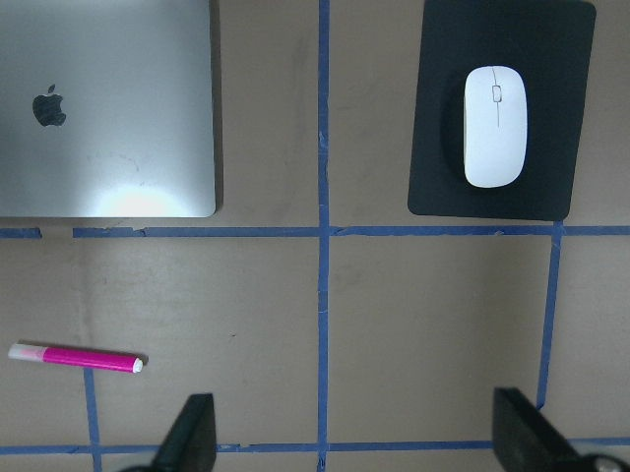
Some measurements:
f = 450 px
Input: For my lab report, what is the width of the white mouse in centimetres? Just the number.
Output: 5.9
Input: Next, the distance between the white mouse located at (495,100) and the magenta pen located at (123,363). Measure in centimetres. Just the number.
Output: 44.7
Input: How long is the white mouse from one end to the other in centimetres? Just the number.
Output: 11.1
